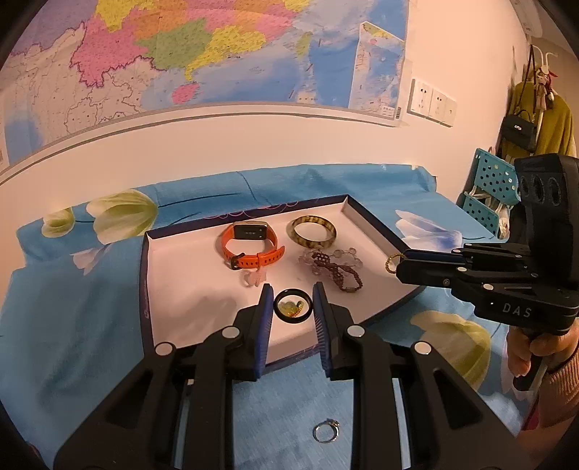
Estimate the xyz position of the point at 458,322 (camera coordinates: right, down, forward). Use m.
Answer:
(0.202, 0.108, 0.197)

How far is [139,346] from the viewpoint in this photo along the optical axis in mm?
147

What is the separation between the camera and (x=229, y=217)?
27.1cm

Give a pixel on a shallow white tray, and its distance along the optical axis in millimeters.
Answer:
[181,289], 205 millimeters

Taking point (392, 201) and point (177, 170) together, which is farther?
point (392, 201)

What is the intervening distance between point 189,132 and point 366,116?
32.4 cm

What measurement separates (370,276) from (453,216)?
1.058 feet

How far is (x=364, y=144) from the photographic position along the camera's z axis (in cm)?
41.9

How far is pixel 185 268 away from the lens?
227 mm

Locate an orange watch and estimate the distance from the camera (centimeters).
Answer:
(250, 246), 26.9 centimeters

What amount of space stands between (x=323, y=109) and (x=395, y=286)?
0.300 meters

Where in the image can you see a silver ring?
[326, 430]

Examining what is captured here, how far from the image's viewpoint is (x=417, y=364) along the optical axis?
5.7cm

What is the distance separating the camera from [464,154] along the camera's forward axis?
2.055 feet

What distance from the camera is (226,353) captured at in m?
0.069

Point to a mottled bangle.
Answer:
(312,231)

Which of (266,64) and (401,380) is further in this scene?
(266,64)

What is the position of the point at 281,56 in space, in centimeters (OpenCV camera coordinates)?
(-1.5, -26.2, 25.3)

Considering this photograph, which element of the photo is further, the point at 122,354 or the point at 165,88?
the point at 165,88

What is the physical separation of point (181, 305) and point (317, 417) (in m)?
0.160

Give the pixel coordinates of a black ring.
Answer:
(292,309)

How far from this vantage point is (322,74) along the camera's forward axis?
0.969 ft
